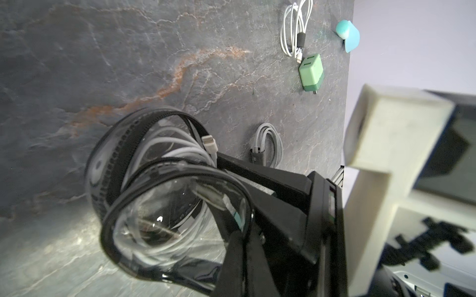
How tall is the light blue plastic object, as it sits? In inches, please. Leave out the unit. 1.3
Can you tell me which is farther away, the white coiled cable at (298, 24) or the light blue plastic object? light blue plastic object
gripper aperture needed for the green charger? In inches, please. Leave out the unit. 1.6
